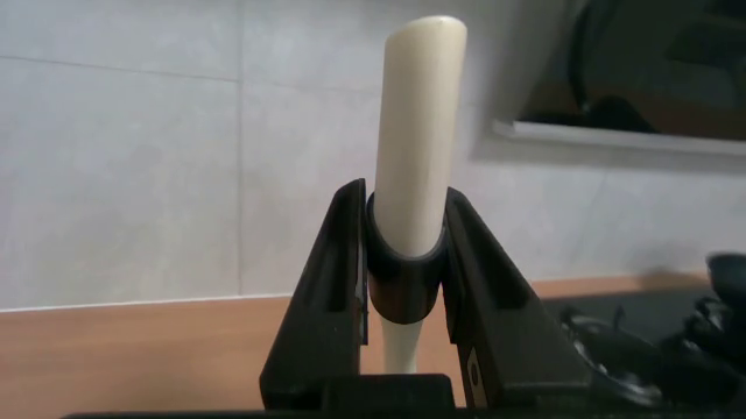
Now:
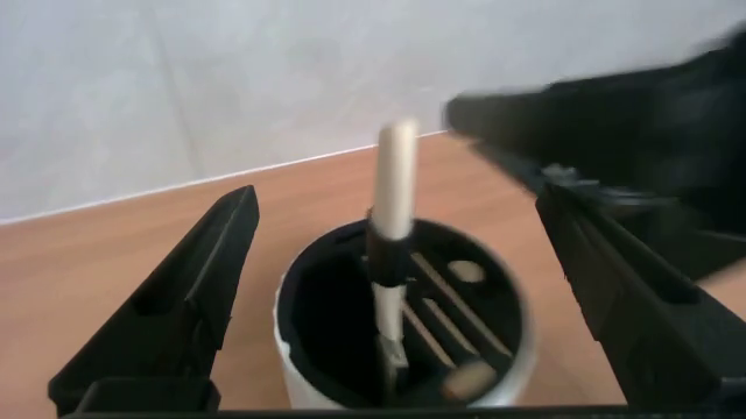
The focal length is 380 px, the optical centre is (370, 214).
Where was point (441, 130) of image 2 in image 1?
hidden
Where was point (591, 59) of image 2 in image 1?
[602, 234]
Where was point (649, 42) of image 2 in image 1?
[657, 225]
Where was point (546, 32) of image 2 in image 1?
[560, 207]
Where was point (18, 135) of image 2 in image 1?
[90, 233]
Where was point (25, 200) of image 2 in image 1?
[72, 286]
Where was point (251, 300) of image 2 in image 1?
out of view
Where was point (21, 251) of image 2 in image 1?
[55, 340]
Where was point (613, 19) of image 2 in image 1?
[623, 203]
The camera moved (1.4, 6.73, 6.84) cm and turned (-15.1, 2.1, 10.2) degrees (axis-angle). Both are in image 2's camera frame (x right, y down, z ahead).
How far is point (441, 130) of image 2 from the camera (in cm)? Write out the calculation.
Same point in image 1: hidden, so can't triangulate
Estimated depth ≈ 86.0 cm
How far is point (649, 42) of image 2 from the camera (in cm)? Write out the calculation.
Same point in image 1: (657, 225)
Lens distortion: too large to triangulate
Estimated depth ≈ 101.0 cm
